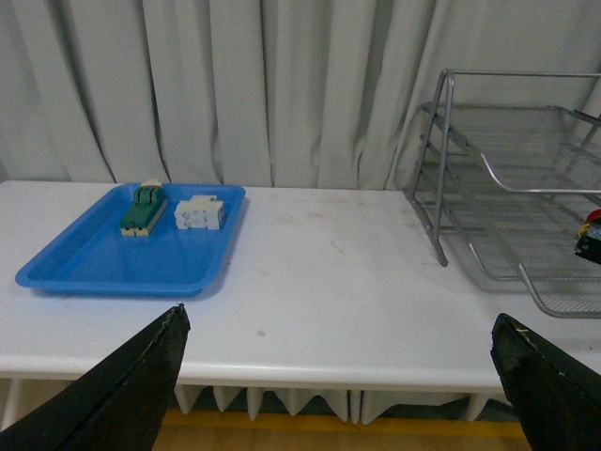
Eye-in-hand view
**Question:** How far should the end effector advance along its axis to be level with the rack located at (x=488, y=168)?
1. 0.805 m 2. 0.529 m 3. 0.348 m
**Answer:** 3.

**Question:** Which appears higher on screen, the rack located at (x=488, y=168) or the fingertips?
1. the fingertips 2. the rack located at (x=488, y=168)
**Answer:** 2.

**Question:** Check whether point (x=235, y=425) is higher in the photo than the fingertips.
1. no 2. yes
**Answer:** 1.

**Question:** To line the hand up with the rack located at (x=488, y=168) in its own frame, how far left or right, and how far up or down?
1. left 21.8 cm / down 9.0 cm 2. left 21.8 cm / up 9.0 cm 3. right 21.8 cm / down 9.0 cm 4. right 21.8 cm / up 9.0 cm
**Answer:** 3.

